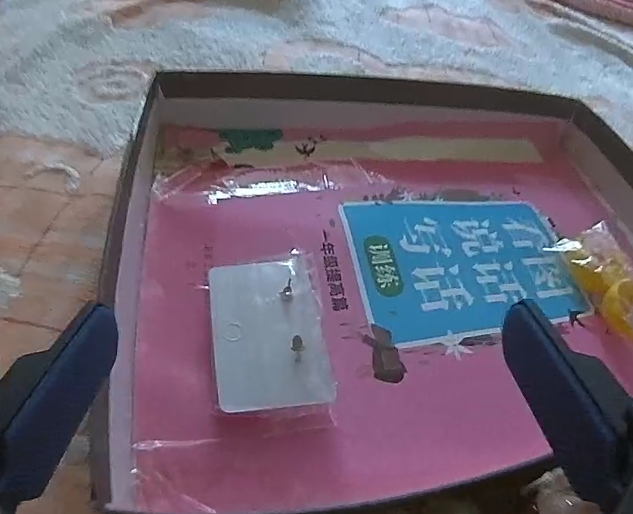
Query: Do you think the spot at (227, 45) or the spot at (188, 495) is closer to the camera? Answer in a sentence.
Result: In this photo, of the spot at (227, 45) and the spot at (188, 495), the one closer to the camera is the spot at (188, 495).
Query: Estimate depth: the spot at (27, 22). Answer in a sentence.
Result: The spot at (27, 22) appears at a camera distance of 32.5 centimeters.
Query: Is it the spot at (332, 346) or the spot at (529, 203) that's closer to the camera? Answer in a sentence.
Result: From the camera's viewpoint, the closer of the spot at (332, 346) and the spot at (529, 203) is the spot at (332, 346).
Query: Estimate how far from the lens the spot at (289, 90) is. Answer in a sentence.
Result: Measured from the camera, the spot at (289, 90) is 26.3 centimeters away.
